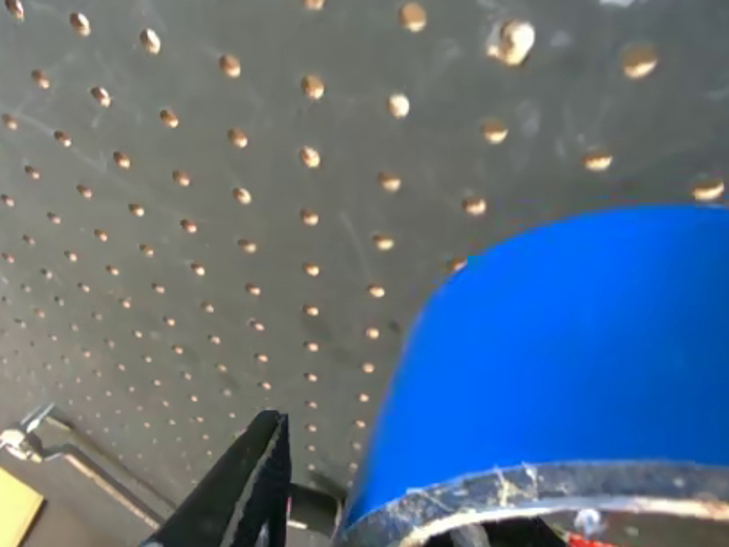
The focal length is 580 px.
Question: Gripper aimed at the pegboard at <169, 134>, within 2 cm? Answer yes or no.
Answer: no

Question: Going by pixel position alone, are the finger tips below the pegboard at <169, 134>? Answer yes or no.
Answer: Yes.

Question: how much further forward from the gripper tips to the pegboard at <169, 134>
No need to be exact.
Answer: Roughly 8 cm ahead of the tips.

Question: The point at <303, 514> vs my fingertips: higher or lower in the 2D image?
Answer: The point at <303, 514> is lower in the 2D image.

